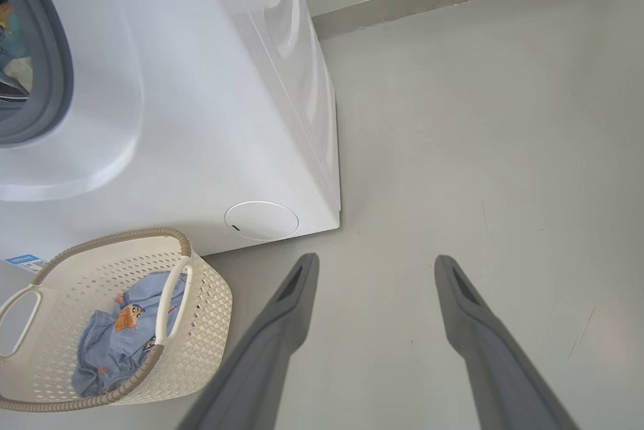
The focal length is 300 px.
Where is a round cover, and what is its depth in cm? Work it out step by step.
Location: (260, 221)
Endpoints: (225, 222), (299, 222)
Size in pixels = 299 - 225 = 74 px
Real size ≈ 10.2 cm
Depth = focal length · real size / size in pixels = 300 · 10.2 / 74 = 41.4 cm
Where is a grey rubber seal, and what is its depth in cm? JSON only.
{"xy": [58, 77], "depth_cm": 24.3}
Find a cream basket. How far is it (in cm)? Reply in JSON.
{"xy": [213, 293], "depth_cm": 39.0}
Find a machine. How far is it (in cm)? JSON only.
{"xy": [194, 119], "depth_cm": 27.2}
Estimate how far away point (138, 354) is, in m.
0.399
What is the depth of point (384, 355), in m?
0.356
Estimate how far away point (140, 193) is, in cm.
35.1
